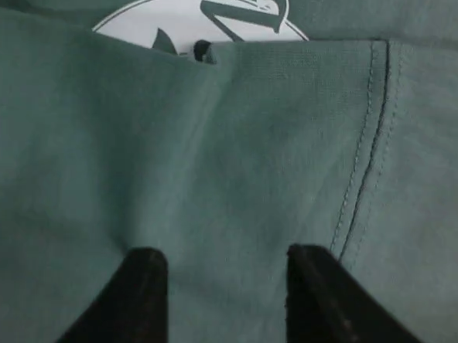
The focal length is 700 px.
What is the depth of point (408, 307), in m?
0.185
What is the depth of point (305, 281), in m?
0.101
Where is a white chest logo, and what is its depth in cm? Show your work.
Pixel: (195, 18)
Edges: (101, 33), (288, 9)
Size in pixels = sqrt((288 - 101)^2 + (33 - 9)^2) = 189 px
Actual size: about 5.0 cm
Distance from the camera = focal length * actual size / size in pixels = 700 * 5.0 / 189 = 18.5 cm
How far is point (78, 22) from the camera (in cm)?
18.5
